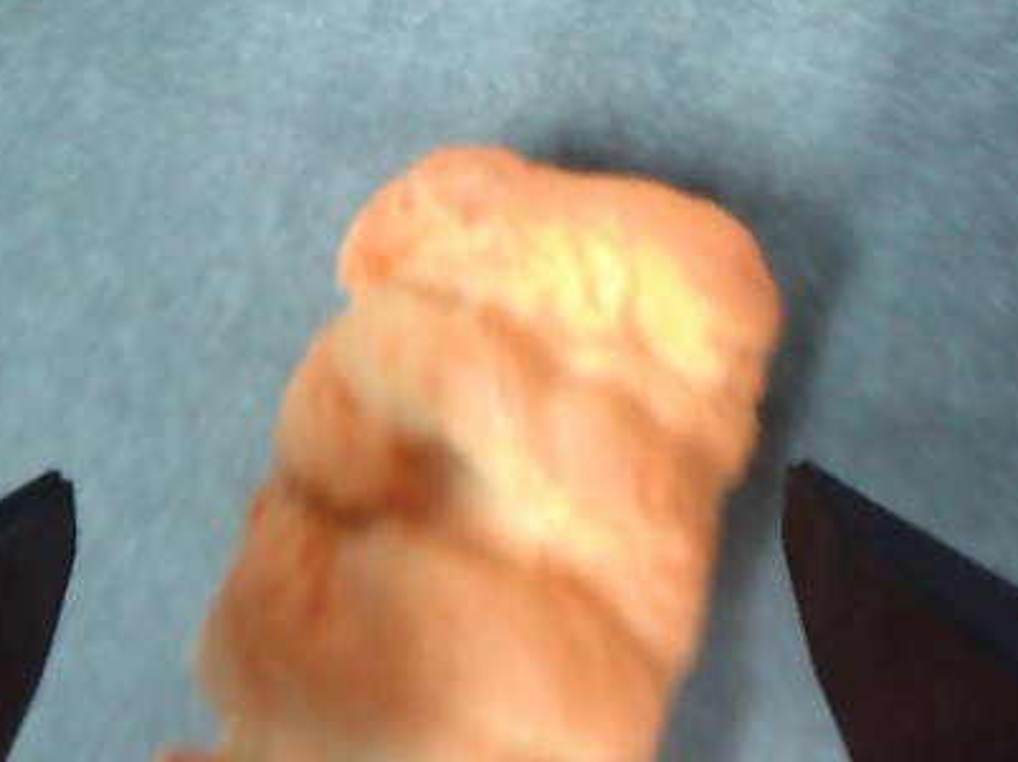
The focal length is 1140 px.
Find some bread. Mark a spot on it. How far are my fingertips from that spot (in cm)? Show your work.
Where the fingertips would meet: pixel (436, 505), depth ≈ 12.3 cm
Bread: pixel (507, 489), depth ≈ 12.8 cm
Ahead = object depth − fingertip depth = 12.8 − 12.3 = 0.5 cm
Right of the fingertips ≈ 0.8 cm
Down from the fingertips ≈ -0.1 cm
Total distance = √(ahead² + right² + down²) = √(0.5² + 0.8² + (-0.1)²) = 0.9 cm
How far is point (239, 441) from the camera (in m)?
0.175
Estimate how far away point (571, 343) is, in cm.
13.5
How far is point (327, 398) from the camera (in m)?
0.143
